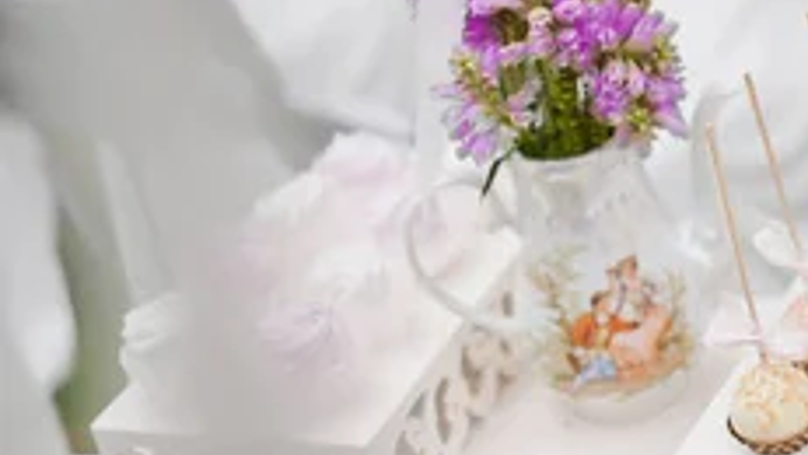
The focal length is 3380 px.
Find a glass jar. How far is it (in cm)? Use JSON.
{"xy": [603, 285], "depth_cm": 178.1}
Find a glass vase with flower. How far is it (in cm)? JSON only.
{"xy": [575, 85], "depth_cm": 171.4}
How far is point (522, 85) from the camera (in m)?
1.696
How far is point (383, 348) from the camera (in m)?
1.808
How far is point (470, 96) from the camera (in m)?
1.687
